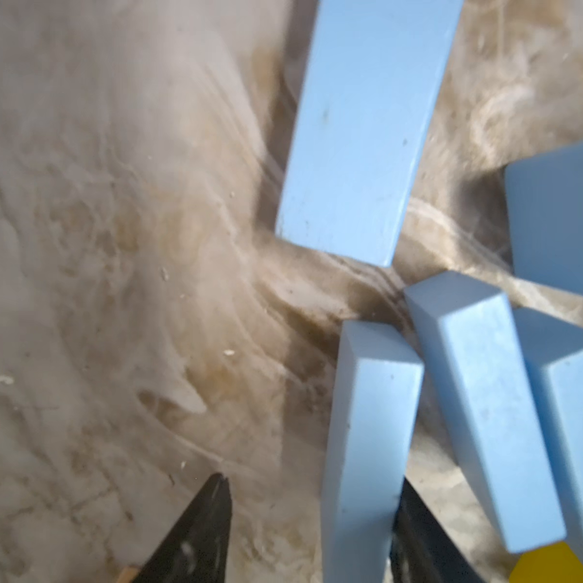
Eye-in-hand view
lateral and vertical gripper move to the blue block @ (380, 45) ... right: 0.6 inches, up: 4.0 inches
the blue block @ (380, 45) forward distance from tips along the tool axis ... 0.7 inches
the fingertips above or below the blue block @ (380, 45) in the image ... below
